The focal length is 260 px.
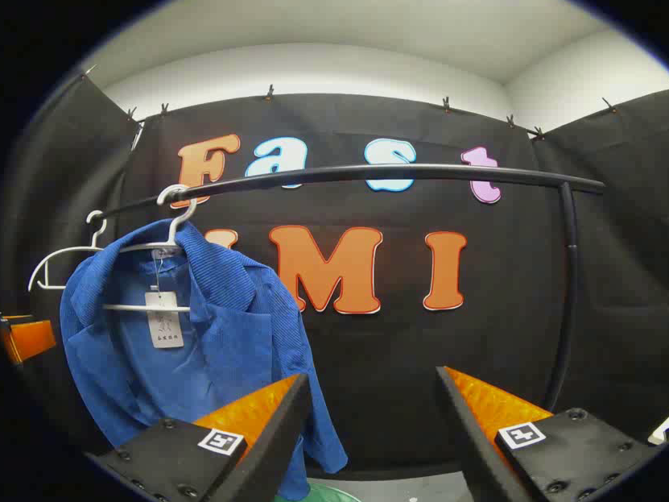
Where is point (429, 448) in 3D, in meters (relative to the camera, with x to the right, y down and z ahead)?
(0.388, 0.999, 0.767)

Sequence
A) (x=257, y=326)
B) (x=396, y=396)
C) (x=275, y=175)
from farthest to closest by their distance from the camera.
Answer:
(x=396, y=396) > (x=257, y=326) > (x=275, y=175)

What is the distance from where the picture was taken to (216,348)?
1.032 ft

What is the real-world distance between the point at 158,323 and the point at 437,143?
112.5 centimetres

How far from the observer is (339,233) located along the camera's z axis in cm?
87.0

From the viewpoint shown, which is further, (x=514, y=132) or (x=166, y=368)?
(x=514, y=132)

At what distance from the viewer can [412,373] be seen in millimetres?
808

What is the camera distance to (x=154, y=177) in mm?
833

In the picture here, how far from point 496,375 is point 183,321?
1082mm

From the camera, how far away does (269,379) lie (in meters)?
0.348

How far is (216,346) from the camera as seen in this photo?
0.315 meters

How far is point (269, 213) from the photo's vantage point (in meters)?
0.879

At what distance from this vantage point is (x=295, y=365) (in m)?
0.388

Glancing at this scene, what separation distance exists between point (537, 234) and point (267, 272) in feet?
3.461

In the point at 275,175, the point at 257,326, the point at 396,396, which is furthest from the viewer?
the point at 396,396

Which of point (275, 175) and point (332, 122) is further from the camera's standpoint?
point (332, 122)

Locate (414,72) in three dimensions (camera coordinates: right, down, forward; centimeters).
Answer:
(40.1, -117.0, 108.1)

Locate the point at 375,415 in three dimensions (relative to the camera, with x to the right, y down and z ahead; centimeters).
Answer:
(13.7, 71.6, 79.7)

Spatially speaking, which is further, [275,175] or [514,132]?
[514,132]

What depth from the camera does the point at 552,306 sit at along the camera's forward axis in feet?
2.620

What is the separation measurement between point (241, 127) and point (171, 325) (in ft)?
3.107

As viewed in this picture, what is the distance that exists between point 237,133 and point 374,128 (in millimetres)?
570

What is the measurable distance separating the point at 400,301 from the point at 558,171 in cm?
103.3
